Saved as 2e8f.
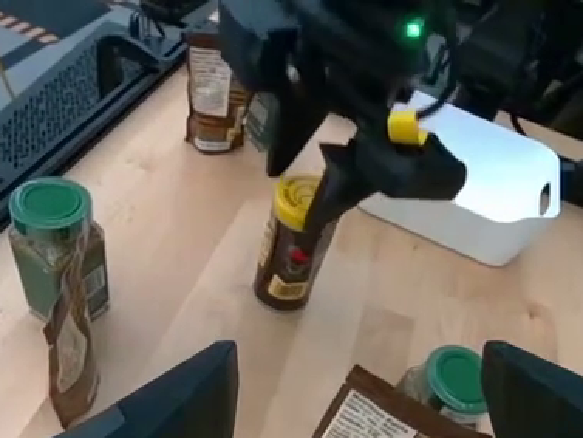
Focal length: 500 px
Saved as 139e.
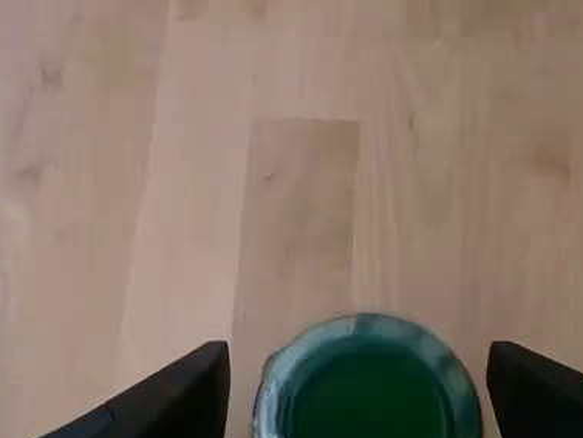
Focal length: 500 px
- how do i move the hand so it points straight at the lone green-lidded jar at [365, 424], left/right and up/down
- Right by 0.0cm and down by 0.2cm
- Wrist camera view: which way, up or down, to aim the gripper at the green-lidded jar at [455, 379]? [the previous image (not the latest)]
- Down
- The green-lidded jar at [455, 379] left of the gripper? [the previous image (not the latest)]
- No
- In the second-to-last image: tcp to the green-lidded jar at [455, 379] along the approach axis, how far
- 15.0cm
